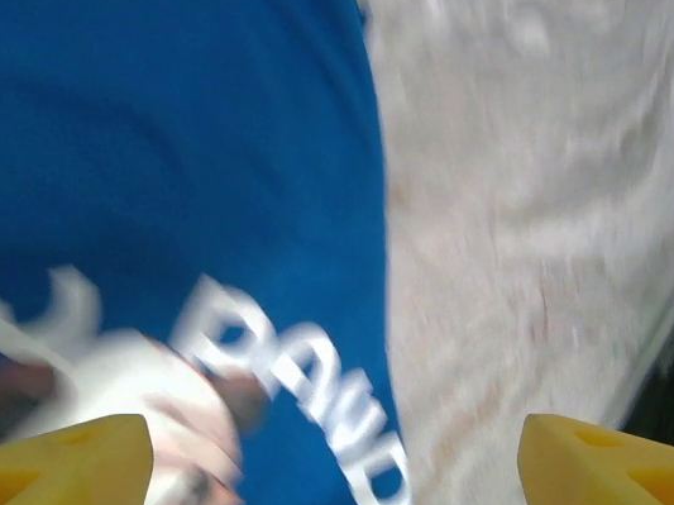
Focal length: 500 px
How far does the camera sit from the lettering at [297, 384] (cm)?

~18.0 cm

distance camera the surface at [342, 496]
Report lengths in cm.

~18.5 cm

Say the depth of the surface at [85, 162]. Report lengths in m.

~0.154 m

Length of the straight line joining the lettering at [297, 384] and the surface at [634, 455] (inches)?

~4.8 in

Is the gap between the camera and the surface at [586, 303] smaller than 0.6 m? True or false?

true

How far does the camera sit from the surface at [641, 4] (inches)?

~13.1 in

